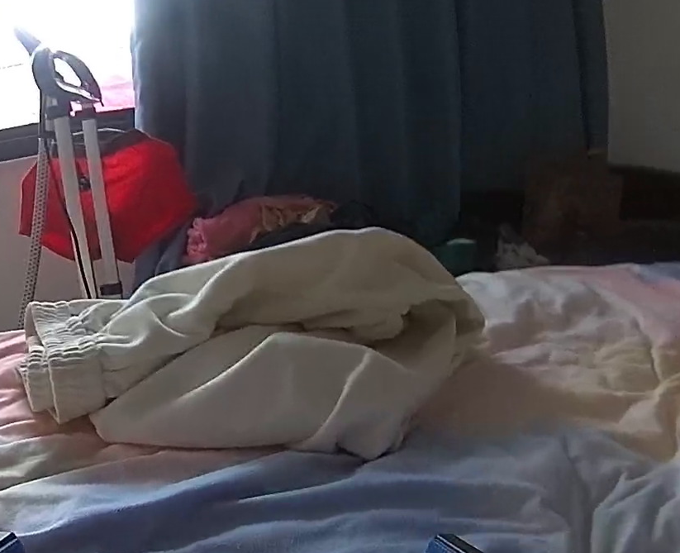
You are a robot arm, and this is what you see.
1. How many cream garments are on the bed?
One
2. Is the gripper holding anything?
No, the gripper isn't holding anything.
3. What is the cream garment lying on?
A bed with pastel bedding
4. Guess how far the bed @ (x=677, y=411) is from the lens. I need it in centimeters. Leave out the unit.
49.6
